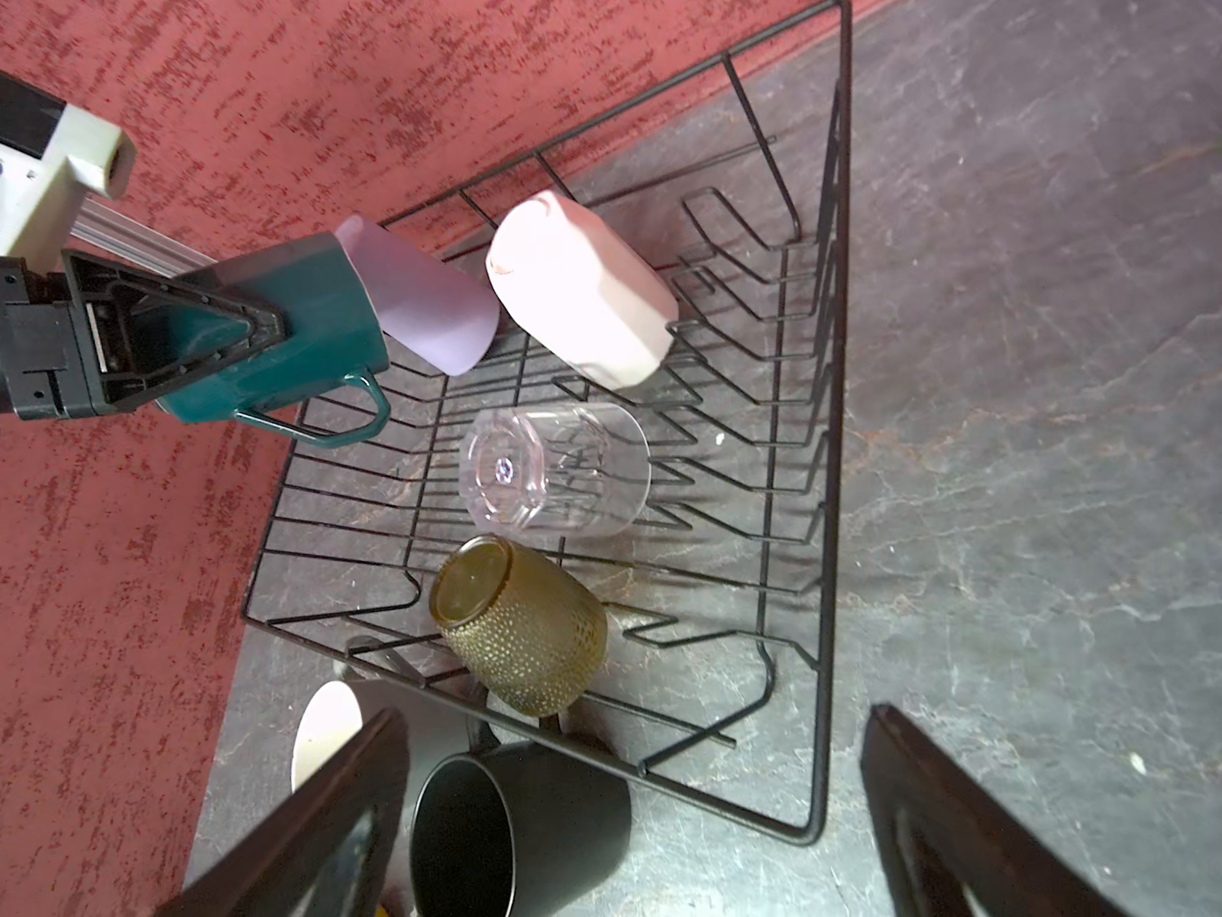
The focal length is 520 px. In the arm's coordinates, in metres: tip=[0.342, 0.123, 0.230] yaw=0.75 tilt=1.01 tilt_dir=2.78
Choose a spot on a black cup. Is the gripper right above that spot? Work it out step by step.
Black cup: at (522, 823)
Spot straight below the gripper: (871, 695)
Gap right in the picture ~ -0.147 m
Gap up in the picture ~ -0.051 m
Picture right, in the arm's axes = (cos(yaw), sin(yaw)) = (cos(0.75), sin(0.75)) = (0.732, 0.682)
Picture up, in the arm's axes = (-sin(yaw), cos(yaw)) = (-0.682, 0.732)
Move = gap right * picture right + gap up * picture up = -0.147 * (0.732, 0.682) + (-0.051) * (-0.682, 0.732) = (-0.073, -0.138) m
Goal = tip + move = (0.342, 0.123) + (-0.073, -0.138) = (0.269, -0.015) m
Length of the move = sqrt((-0.073)**2 + (-0.138)**2) = 0.156 m
Lined up (within 0.02 m)? 0.156 >= 0.02, so no
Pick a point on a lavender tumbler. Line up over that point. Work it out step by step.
Lavender tumbler: at (434, 307)
Spot straight below the gripper: (871, 695)
Gap right in the picture ~ -0.275 m
Gap up in the picture ~ 0.280 m
Picture right, in the arm's axes = (cos(yaw), sin(yaw)) = (cos(0.75), sin(0.75)) = (0.732, 0.682)
Picture up, in the arm's axes = (-sin(yaw), cos(yaw)) = (-0.682, 0.732)
Move = gap right * picture right + gap up * picture up = -0.275 * (0.732, 0.682) + 0.280 * (-0.682, 0.732) = (-0.392, 0.017) m
Goal = tip + move = (0.342, 0.123) + (-0.392, 0.017) = (-0.050, 0.140) m
Length of the move = sqrt((-0.392)**2 + 0.017**2) = 0.392 m
Lined up already (within 0.02 m)? 0.392 >= 0.02, so no
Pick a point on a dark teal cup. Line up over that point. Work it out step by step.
Dark teal cup: at (328, 354)
Spot straight below the gripper: (871, 695)
Gap right in the picture ~ -0.220 m
Gap up in the picture ~ 0.168 m
Picture right, in the arm's axes = (cos(yaw), sin(yaw)) = (cos(0.75), sin(0.75)) = (0.732, 0.682)
Picture up, in the arm's axes = (-sin(yaw), cos(yaw)) = (-0.682, 0.732)
Move = gap right * picture right + gap up * picture up = -0.220 * (0.732, 0.682) + 0.168 * (-0.682, 0.732) = (-0.276, -0.027) m
Goal = tip + move = (0.342, 0.123) + (-0.276, -0.027) = (0.066, 0.096) m
Length of the move = sqrt((-0.276)**2 + (-0.027)**2) = 0.277 m
Lined up already (within 0.02 m)? 0.277 >= 0.02, so no
